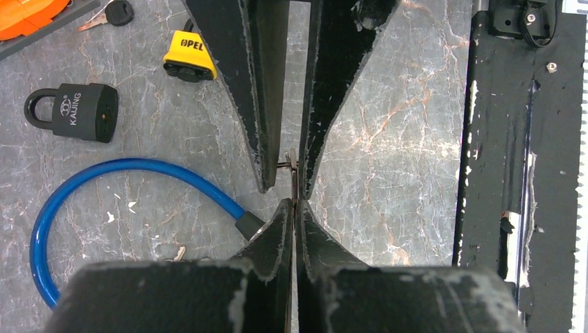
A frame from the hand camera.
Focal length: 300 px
Would pulling the black padlock seen at <84, 114> toward the yellow-and-black padlock seen at <188, 65> mean dragging it to the right in the image?
yes
Which of the small key seen at <117, 15> or the yellow-and-black padlock seen at <188, 65> would a wiper moving upward from the image's bottom border reach sooner?
the yellow-and-black padlock
If the black padlock seen at <84, 114> and the yellow-and-black padlock seen at <188, 65> were both pushed leftward across the camera's view, which of the black padlock seen at <84, 114> or the yellow-and-black padlock seen at <188, 65> would be in the lead?
the black padlock
